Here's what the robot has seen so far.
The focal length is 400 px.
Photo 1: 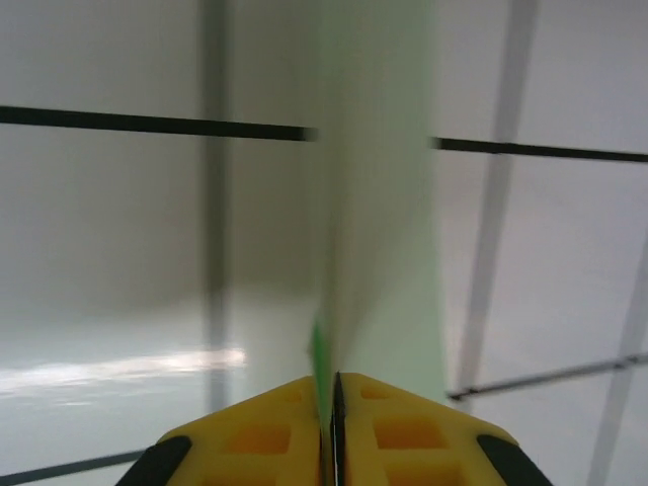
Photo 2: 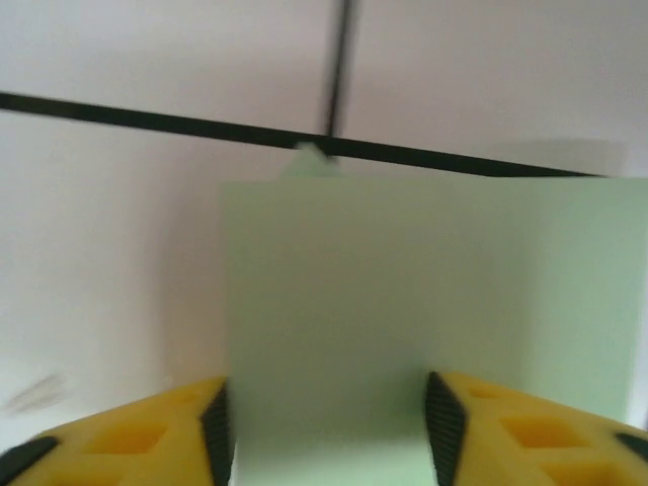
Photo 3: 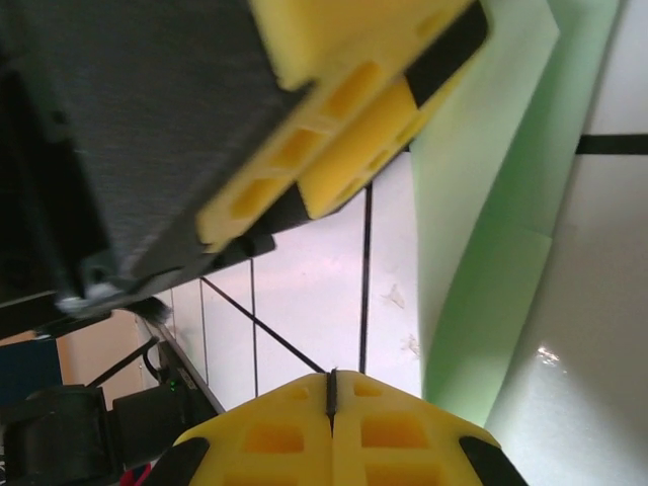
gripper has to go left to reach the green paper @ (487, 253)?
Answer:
nope
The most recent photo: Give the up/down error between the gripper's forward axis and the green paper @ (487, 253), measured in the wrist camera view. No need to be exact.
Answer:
up 24 millimeters
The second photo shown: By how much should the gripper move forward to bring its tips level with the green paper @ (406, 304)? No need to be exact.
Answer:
approx. 14 millimeters
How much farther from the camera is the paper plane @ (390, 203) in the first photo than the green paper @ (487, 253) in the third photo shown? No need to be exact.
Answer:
28 millimeters
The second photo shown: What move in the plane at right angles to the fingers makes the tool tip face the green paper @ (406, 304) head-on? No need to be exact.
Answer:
right 18 millimeters, then up 16 millimeters
